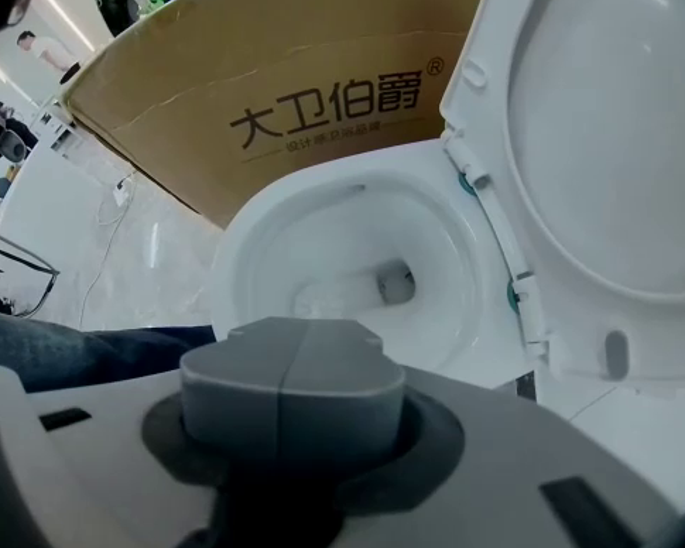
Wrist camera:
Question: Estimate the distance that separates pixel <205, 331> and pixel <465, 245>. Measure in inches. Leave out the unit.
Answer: 22.4

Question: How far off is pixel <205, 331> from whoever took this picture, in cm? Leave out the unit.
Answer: 46.1

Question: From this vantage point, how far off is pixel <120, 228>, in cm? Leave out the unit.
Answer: 77.5

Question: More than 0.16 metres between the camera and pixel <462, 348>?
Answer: yes

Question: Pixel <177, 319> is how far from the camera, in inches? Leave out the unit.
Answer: 27.1

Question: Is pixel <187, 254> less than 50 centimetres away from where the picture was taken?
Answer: no

